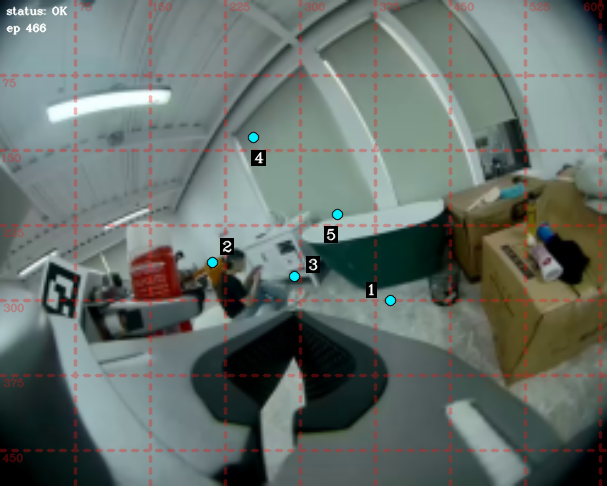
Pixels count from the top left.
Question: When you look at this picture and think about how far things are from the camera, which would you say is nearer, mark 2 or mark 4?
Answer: mark 4

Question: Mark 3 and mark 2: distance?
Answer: ~2.98m

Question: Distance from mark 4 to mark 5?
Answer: ~1.66m

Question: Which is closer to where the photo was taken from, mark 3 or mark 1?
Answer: mark 1

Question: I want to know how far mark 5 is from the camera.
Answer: ~1.95m

